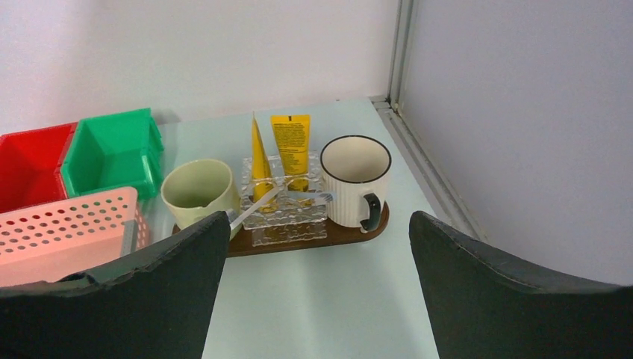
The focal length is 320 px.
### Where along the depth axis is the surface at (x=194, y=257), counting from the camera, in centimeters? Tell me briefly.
From where the picture was taken, the surface at (x=194, y=257) is about 10.9 centimeters away.

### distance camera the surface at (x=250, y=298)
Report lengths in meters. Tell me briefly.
From where the picture was taken, the surface at (x=250, y=298) is about 0.399 meters away.

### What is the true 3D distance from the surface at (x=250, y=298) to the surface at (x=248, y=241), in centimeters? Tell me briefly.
Measured point to point, the surface at (x=250, y=298) and the surface at (x=248, y=241) are 7.6 centimeters apart.

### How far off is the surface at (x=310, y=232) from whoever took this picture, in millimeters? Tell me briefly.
Measured from the camera, the surface at (x=310, y=232) is 441 millimeters away.

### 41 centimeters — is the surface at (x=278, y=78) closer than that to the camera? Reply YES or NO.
NO

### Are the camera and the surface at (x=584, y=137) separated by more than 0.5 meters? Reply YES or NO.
NO

